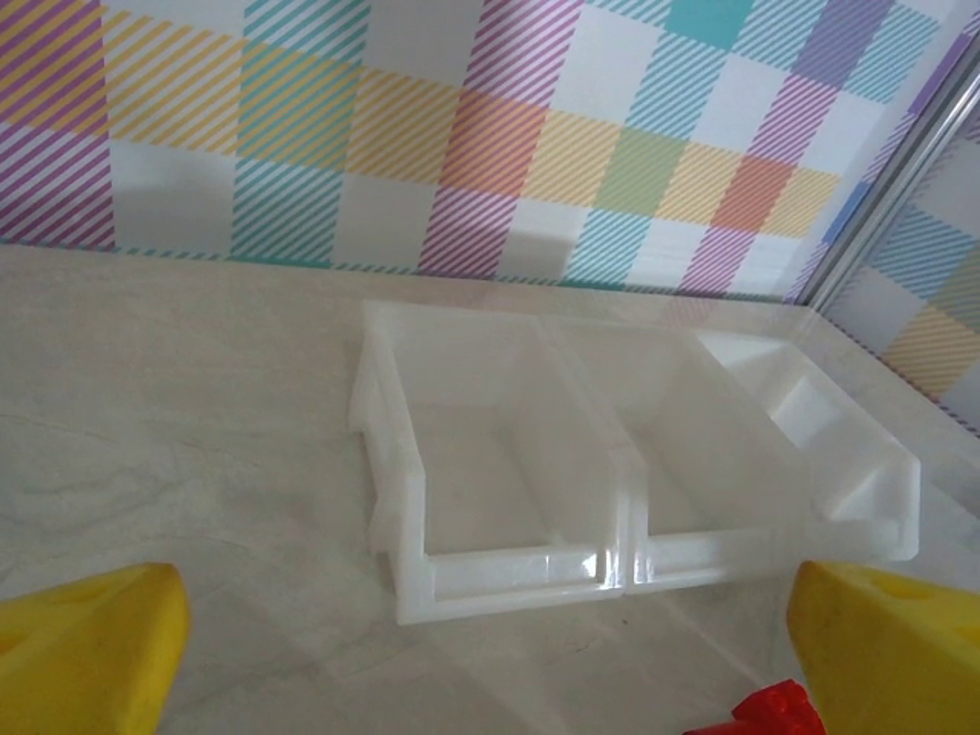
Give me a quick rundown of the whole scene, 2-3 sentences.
Three white plastic bins sit side by side on a pale, marble-look surface, and they look empty. Behind them is a multicoloured plaid backdrop with a metallic strip at the right corner. Two yellow gripper fingers show at the lower left and right, with part of a red object at the bottom edge near the right one.
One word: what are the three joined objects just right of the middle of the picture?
Bins
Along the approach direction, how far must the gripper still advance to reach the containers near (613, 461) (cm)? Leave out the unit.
18.9
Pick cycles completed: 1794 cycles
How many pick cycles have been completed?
1794 cycles
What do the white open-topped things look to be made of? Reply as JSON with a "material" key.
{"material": "plastic"}
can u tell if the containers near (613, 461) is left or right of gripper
right
